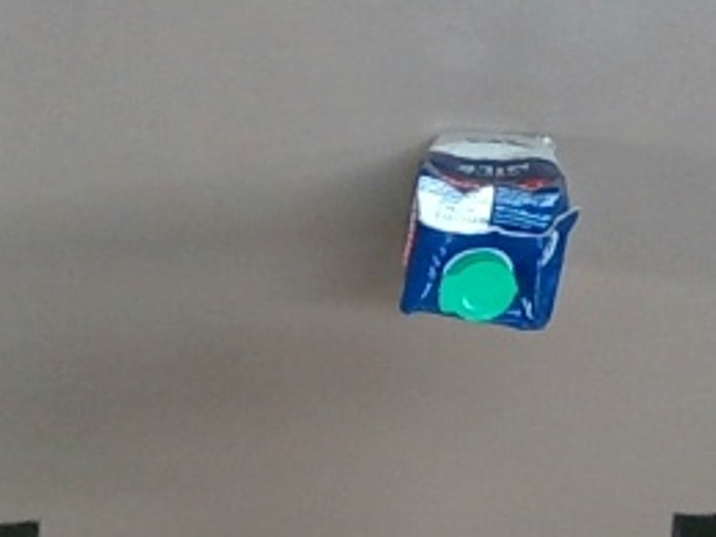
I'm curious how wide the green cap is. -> 0.033m
